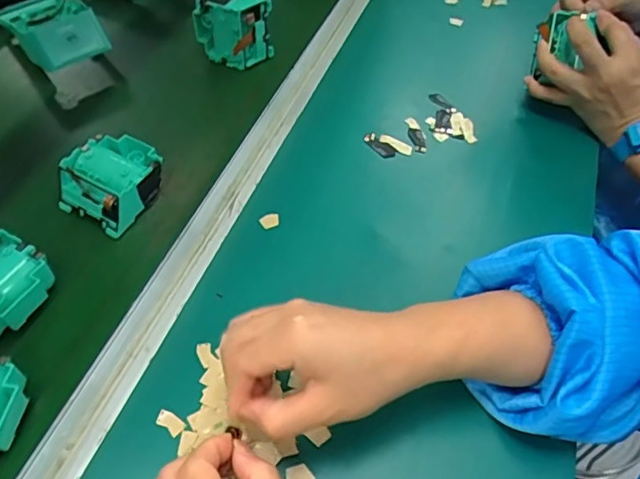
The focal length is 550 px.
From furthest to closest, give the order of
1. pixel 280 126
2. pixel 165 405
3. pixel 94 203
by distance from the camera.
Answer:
pixel 280 126
pixel 94 203
pixel 165 405

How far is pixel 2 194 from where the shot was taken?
54.7cm

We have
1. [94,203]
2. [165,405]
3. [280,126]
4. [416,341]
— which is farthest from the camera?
[280,126]

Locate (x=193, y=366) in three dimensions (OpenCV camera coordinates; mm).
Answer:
(-93, 93, 401)

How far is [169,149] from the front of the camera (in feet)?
1.796

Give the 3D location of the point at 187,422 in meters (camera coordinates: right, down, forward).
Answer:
(-0.091, 0.126, 0.377)

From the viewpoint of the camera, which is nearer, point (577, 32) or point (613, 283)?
point (613, 283)

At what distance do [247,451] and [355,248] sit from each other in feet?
0.705

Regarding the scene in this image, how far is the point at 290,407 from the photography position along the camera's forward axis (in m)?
0.316

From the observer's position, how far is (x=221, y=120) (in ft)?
1.920

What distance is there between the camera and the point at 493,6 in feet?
2.316

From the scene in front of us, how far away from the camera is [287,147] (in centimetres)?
54.0

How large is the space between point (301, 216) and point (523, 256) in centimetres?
19.7

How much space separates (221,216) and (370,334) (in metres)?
0.219

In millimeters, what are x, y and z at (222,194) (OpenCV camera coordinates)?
(-91, -42, 511)

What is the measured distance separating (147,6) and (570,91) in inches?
20.90

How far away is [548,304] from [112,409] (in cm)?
30.2

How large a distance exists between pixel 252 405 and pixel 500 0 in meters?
0.625

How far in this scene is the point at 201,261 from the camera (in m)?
0.456

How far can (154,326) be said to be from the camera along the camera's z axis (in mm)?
419

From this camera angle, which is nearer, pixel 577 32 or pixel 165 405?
pixel 165 405

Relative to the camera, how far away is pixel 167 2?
0.715 meters
